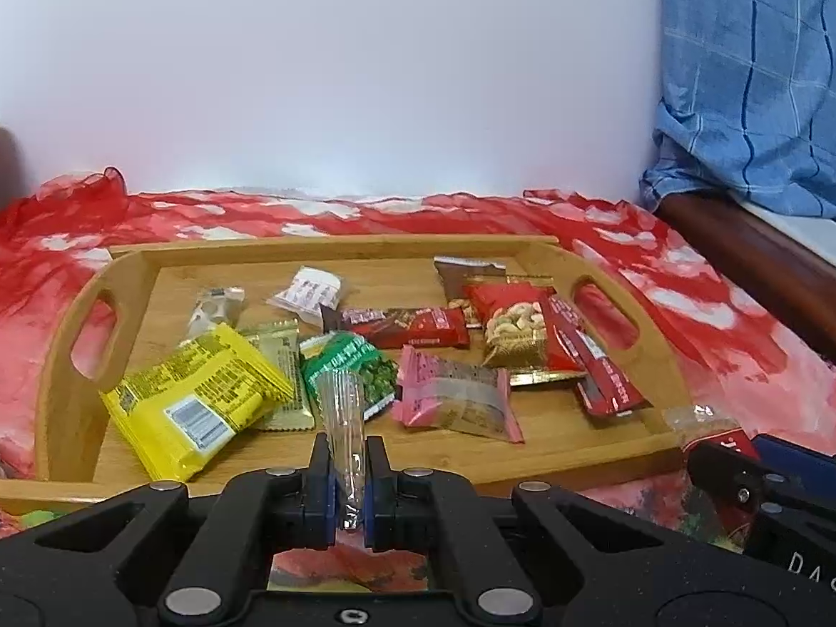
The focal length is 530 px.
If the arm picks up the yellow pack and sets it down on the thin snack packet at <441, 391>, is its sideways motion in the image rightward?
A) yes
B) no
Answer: A) yes
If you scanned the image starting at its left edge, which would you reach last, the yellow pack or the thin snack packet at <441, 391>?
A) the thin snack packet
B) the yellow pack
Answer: A) the thin snack packet
